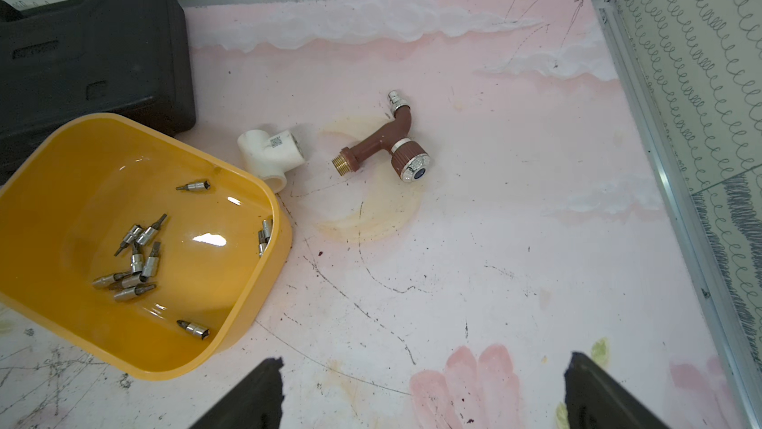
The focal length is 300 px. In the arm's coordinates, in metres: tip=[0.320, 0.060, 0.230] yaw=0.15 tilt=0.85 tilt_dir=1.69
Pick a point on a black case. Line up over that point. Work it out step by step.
Black case: pixel (88, 54)
Spot straight below the gripper: (415, 343)
Offset right in the image ≈ -0.343 m
Offset up in the image ≈ 0.254 m
Image right, in the arm's axes = (cos(yaw), sin(yaw)) = (cos(0.15), sin(0.15)) = (0.989, 0.149)
Image up, in the arm's axes = (-sin(yaw), cos(yaw)) = (-0.149, 0.989)
Move = offset right · image right + offset up · image up = -0.343 · (0.989, 0.149) + 0.254 · (-0.149, 0.989) = (-0.377, 0.200) m
Goal = tip + move = (0.320, 0.060) + (-0.377, 0.200) = (-0.057, 0.260) m
Length of the move = √((-0.377)² + 0.200²) = 0.427 m
Lined up already (within 0.02 m)? 0.427 ≥ 0.02, so no
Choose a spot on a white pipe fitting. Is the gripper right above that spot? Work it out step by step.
White pipe fitting: pixel (270, 154)
Spot straight below the gripper: (415, 343)
Offset right in the image ≈ -0.153 m
Offset up in the image ≈ 0.168 m
Image right, in the arm's axes = (cos(yaw), sin(yaw)) = (cos(0.15), sin(0.15)) = (0.989, 0.149)
Image up, in the arm's axes = (-sin(yaw), cos(yaw)) = (-0.149, 0.989)
Move = offset right · image right + offset up · image up = -0.153 · (0.989, 0.149) + 0.168 · (-0.149, 0.989) = (-0.176, 0.143) m
Goal = tip + move = (0.320, 0.060) + (-0.176, 0.143) = (0.144, 0.203) m
Length of the move = √((-0.176)² + 0.143²) = 0.227 m
Lined up (within 0.02 m)? 0.227 ≥ 0.02, so no
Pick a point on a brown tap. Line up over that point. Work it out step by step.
Brown tap: pixel (411, 161)
Spot straight below the gripper: (415, 343)
Offset right in the image ≈ -0.007 m
Offset up in the image ≈ 0.162 m
Image right, in the arm's axes = (cos(yaw), sin(yaw)) = (cos(0.15), sin(0.15)) = (0.989, 0.149)
Image up, in the arm's axes = (-sin(yaw), cos(yaw)) = (-0.149, 0.989)
Move = offset right · image right + offset up · image up = -0.007 · (0.989, 0.149) + 0.162 · (-0.149, 0.989) = (-0.031, 0.159) m
Goal = tip + move = (0.320, 0.060) + (-0.031, 0.159) = (0.289, 0.219) m
Length of the move = √((-0.031)² + 0.159²) = 0.162 m
Lined up already (within 0.02 m)? 0.162 ≥ 0.02, so no
